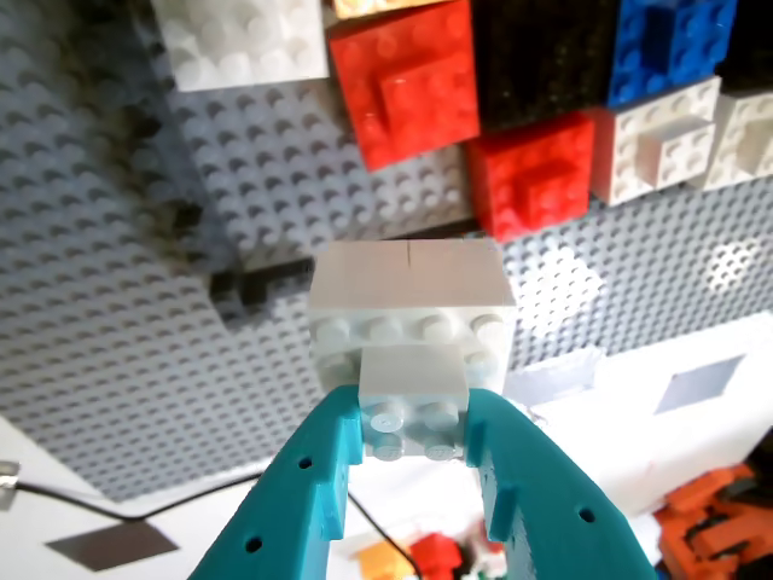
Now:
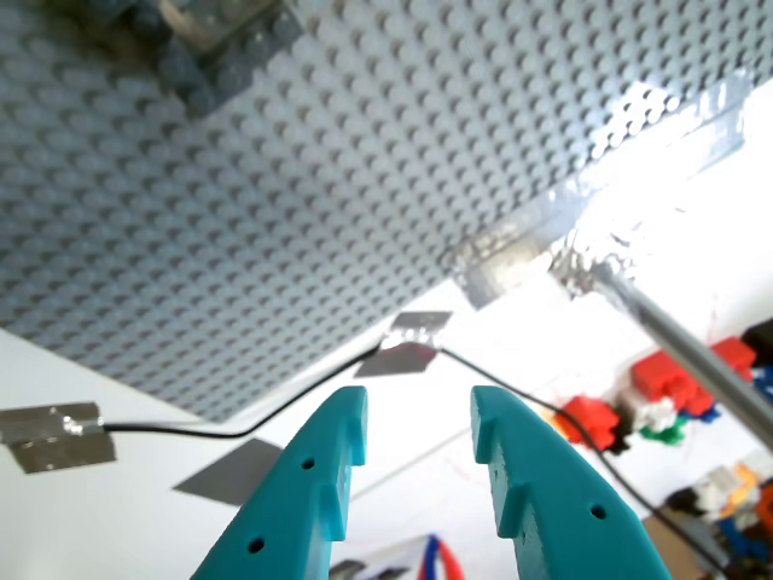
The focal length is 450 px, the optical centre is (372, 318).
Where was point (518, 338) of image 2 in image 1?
[399, 482]
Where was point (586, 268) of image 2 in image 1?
hidden
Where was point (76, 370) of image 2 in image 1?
[16, 436]
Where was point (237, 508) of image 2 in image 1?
[98, 573]
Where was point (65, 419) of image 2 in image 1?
out of view
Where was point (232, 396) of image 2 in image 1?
[141, 482]
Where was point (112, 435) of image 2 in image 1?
[18, 492]
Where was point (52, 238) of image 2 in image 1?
[57, 349]
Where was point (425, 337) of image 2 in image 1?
hidden
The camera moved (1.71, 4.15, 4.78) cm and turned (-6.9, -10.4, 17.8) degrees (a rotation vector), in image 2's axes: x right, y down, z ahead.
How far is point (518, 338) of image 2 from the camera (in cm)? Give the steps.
Same point in image 1: (399, 482)
Lens distortion: small
With the camera's turn undone = (399, 482) rotated by (6.9, 10.4, -17.8) degrees = (521, 400)
Parallax in y = 400 − 338 = 62 px
Pixels from centre = 400 − 318 = 82 px
Depth = (focal length × move down − pixels from centre × move ahead) ÷ parallax = (450 × 4.15 − 82 × 4.78) ÷ 62 = (1867.5 − 391.96) ÷ 62 = 1475.54 ÷ 62 = 23.8 cm
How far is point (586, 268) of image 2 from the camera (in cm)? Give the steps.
Same point in image 1: hidden, so can't triangulate
Estimated depth ≈ 21.1 cm
